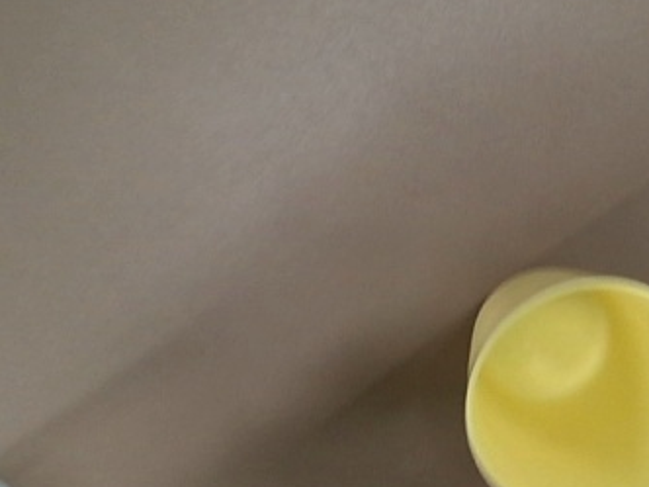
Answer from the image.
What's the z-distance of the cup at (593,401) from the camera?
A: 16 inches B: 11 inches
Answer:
B
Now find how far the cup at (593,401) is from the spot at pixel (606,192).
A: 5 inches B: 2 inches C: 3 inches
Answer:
C
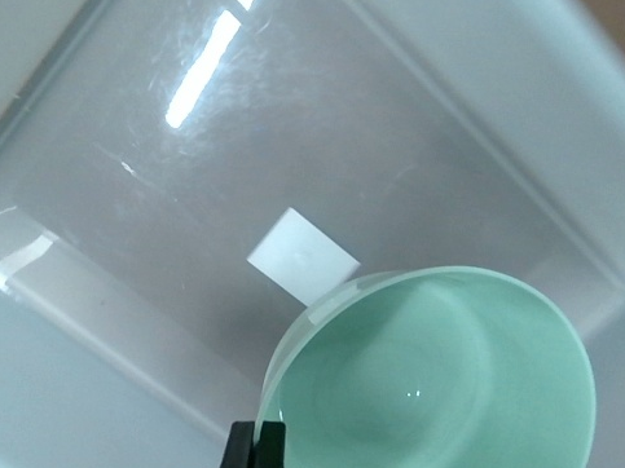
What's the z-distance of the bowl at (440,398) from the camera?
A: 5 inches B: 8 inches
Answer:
B
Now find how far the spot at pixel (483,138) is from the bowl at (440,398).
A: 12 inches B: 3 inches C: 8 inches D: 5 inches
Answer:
D
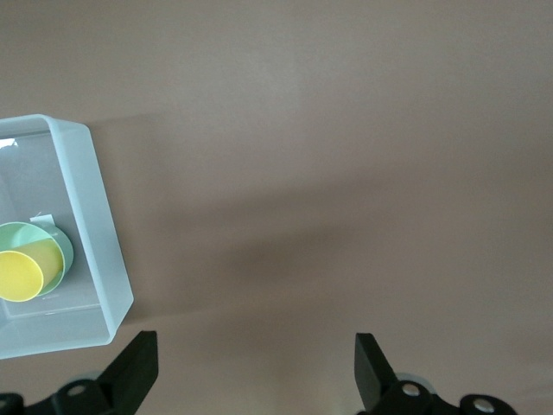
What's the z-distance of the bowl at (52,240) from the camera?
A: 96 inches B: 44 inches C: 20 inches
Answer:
C
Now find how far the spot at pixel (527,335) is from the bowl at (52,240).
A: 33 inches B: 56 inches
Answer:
A
